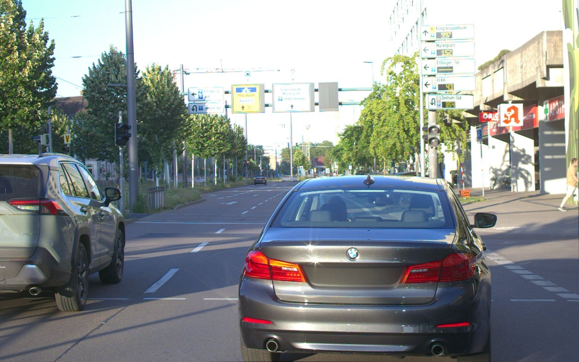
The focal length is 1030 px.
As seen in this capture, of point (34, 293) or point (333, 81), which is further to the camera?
point (333, 81)

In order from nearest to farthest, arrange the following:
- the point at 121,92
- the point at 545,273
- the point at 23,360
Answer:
1. the point at 23,360
2. the point at 545,273
3. the point at 121,92

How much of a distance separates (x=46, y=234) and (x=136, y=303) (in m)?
2.10

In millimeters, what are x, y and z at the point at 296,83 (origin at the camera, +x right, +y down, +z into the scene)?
(613, -6131, 68113)

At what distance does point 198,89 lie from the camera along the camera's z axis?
68350mm

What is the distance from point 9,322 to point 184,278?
4.18 meters

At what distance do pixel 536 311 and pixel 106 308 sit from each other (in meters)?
4.68

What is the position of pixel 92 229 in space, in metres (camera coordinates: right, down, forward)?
(-2.05, 0.54, 10.85)

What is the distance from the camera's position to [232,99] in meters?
68.3

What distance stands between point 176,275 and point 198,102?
2135 inches

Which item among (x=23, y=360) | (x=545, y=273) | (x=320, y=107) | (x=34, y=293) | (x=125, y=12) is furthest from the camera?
(x=320, y=107)

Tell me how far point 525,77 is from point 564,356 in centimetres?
3902

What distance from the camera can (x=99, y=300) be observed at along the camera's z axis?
11893 mm

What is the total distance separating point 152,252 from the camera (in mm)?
18903

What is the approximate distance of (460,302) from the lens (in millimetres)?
6538

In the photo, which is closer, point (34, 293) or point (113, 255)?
point (34, 293)

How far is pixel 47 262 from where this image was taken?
985cm

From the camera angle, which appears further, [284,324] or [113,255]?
[113,255]

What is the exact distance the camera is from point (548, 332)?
9.87m

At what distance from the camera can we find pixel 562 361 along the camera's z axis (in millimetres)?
8449

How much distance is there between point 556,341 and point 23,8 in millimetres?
22010

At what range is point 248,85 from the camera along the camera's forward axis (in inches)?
2687

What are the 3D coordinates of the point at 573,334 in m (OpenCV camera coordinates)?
(2.68, 1.47, 9.70)
